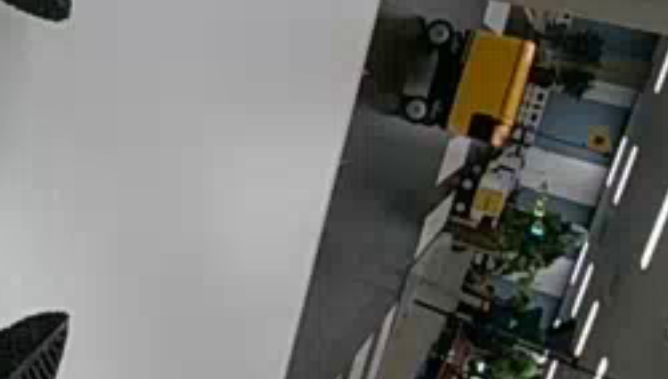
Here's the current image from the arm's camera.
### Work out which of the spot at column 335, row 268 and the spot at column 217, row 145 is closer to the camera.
spot at column 217, row 145

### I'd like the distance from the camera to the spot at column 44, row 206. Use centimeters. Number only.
23.4

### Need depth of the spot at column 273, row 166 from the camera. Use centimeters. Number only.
43.3

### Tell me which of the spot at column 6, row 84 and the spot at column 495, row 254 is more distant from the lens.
spot at column 495, row 254

